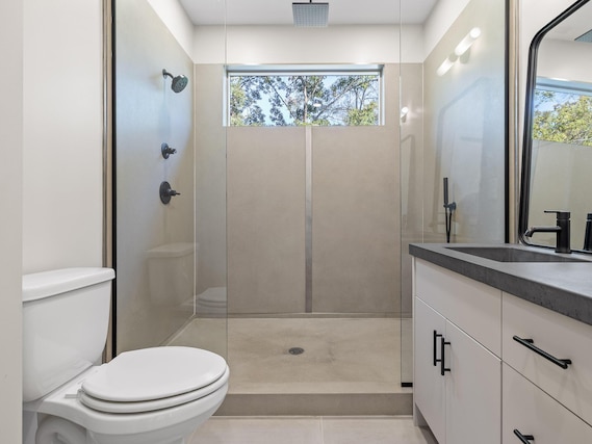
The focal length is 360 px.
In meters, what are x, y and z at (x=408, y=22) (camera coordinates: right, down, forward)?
(0.69, -1.22, 2.17)

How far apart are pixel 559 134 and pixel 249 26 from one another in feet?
8.66

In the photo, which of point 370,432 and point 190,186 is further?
point 190,186

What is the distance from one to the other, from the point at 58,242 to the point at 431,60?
2.18m

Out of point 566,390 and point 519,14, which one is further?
point 519,14

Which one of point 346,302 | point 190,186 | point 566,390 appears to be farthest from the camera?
point 346,302

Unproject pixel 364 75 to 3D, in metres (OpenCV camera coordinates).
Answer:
(0.63, -1.35, 3.30)

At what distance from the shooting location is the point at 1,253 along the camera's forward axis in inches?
32.6

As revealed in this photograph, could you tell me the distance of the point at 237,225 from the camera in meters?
3.28

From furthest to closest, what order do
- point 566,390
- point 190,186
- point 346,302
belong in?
point 346,302 > point 190,186 > point 566,390

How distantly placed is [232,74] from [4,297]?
291cm

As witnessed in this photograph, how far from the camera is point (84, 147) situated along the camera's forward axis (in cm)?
163

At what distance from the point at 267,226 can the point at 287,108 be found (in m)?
1.10

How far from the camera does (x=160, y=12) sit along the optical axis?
221 centimetres

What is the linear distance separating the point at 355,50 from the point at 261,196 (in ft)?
5.04

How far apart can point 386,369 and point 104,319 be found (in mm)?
1494

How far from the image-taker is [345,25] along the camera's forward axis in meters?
3.17

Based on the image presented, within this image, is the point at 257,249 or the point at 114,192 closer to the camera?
the point at 114,192

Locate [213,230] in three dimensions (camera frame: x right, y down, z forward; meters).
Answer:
(-0.46, 0.05, 2.02)

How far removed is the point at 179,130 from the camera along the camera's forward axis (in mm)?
2084

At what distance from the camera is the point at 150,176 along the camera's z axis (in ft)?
6.75

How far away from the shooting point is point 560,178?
1.47 meters

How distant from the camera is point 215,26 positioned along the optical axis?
2167 mm
